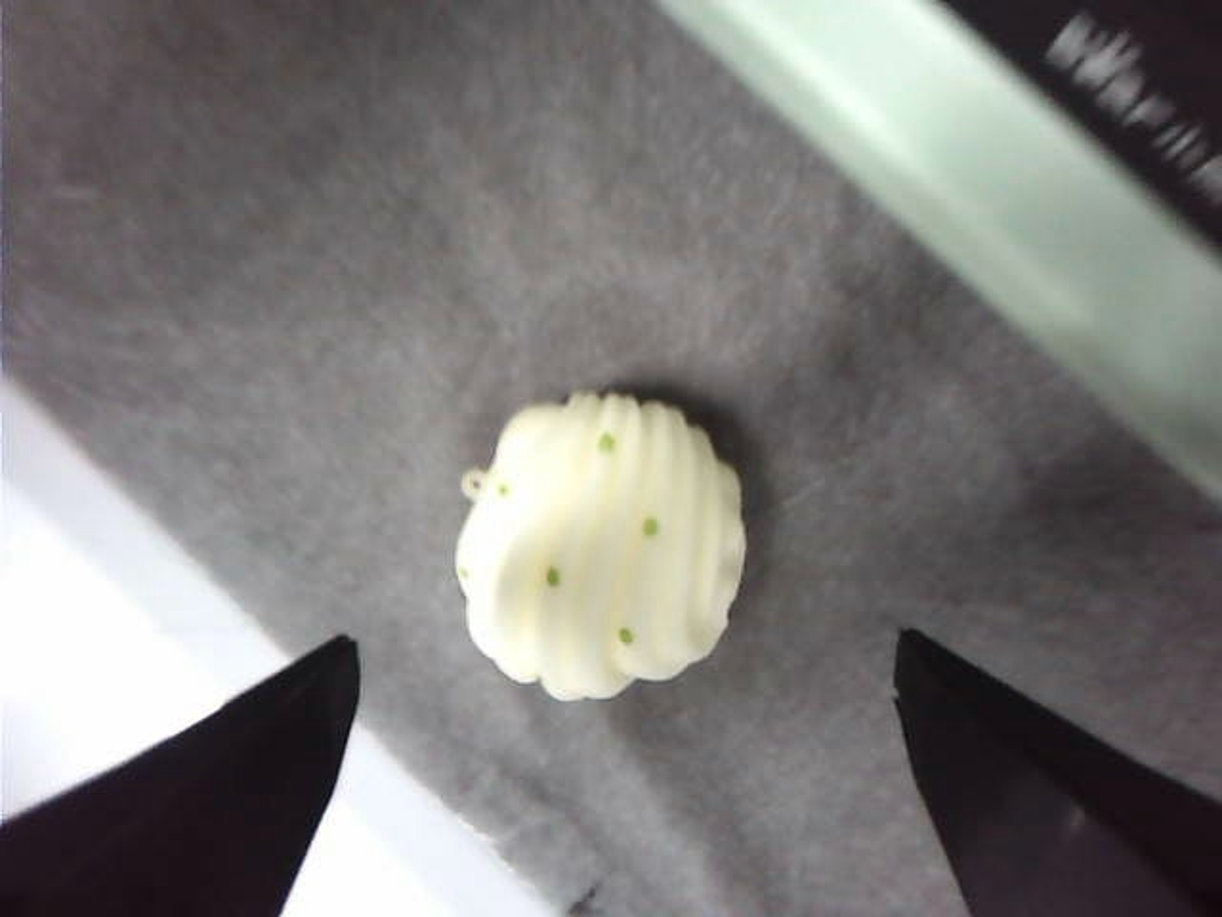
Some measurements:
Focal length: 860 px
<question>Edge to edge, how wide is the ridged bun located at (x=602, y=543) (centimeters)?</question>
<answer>5.3 cm</answer>
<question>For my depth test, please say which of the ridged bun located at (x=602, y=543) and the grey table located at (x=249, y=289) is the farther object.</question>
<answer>The grey table</answer>
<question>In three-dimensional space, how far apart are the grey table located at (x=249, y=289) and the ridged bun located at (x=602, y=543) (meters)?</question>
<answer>0.095 m</answer>
